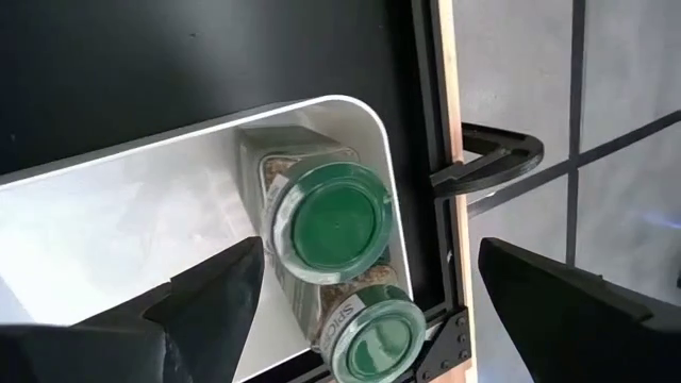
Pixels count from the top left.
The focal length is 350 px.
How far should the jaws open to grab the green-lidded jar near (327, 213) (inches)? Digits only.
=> 1.8
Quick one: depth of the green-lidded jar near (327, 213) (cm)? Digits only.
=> 11.4
